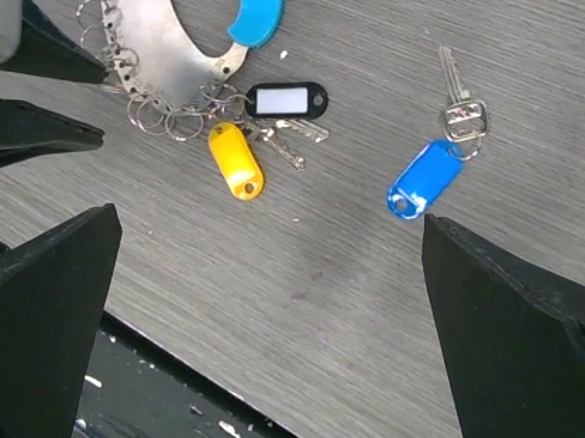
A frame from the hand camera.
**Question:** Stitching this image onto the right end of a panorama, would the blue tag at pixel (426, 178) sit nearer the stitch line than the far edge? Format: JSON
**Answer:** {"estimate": "no"}

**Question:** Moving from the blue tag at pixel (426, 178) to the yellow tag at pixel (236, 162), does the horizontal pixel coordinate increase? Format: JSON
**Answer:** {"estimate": "no"}

